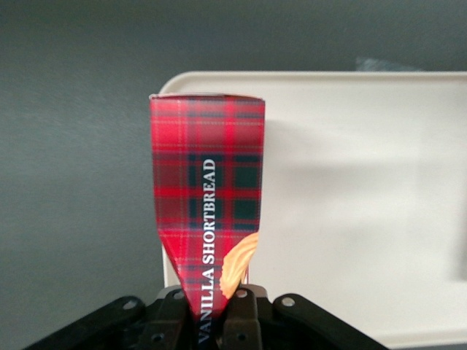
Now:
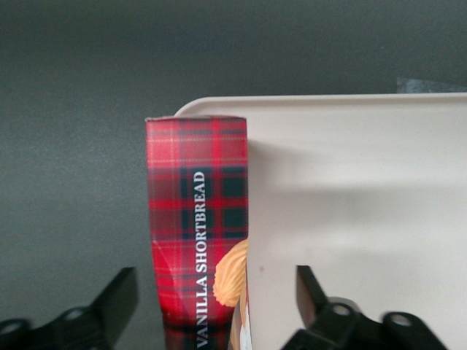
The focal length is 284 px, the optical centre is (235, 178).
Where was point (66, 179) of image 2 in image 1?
[68, 143]
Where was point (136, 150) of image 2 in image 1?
[130, 118]
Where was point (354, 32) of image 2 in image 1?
[321, 15]
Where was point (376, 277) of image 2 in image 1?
[334, 226]
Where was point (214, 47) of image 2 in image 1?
[198, 25]
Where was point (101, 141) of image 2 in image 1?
[98, 109]
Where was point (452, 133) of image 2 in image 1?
[399, 107]
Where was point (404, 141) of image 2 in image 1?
[360, 113]
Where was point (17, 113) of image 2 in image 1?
[19, 82]
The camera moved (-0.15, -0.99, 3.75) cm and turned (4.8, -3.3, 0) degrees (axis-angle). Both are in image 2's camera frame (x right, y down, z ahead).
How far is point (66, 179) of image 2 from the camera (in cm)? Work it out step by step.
Same point in image 1: (68, 143)
Lens distortion: small
With the camera's turn undone = (68, 143) rotated by (-4.8, 3.3, 0) degrees = (90, 168)
Disparity in x = 90 - 66 = 24 px
Pixels from centre = 90 - 235 = -145 px
Depth = (focal length · move right - pixels from centre · move ahead) / disparity = (284 · (-0.15) - (-145) · 3.75) / 24 = (-42.6 - (-543.75)) / 24 = 501.15 / 24 = 20.9 cm
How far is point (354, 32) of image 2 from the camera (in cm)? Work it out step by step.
Same point in image 1: (321, 15)
Lens distortion: small
With the camera's turn undone = (321, 15) rotated by (-4.8, 3.3, 0) degrees = (335, 43)
Disparity in x = 335 - 354 = -19 px
Pixels from centre = 335 - 235 = 100 px
Depth = (focal length · move right - pixels from centre · move ahead) / disparity = (284 · (-0.15) - 100 · 3.75) / (-19) = (-42.6 - 375) / (-19) = -417.6 / (-19) = 22.0 cm
